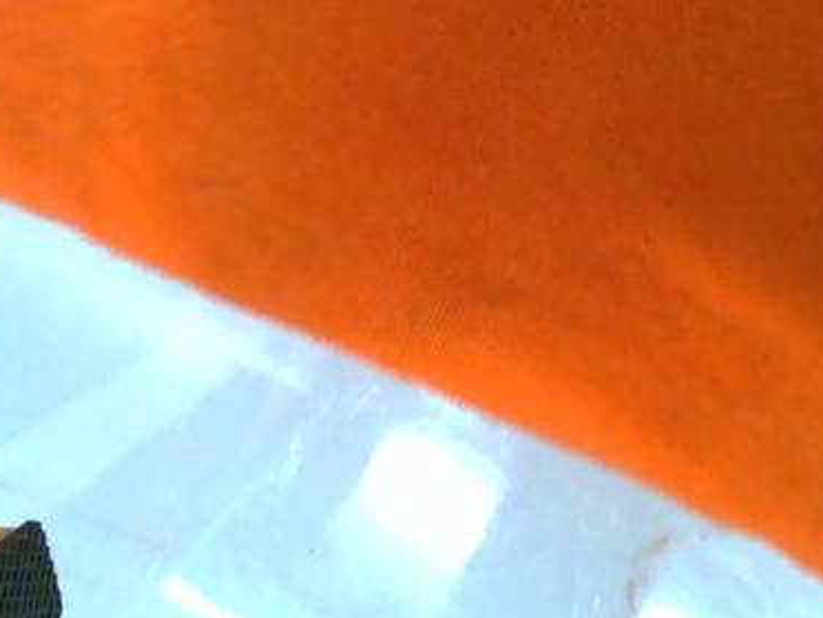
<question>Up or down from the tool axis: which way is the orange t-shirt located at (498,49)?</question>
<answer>up</answer>
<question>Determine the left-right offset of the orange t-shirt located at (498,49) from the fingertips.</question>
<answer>right by 0.7 cm</answer>
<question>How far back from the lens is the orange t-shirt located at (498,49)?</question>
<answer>10.9 cm</answer>
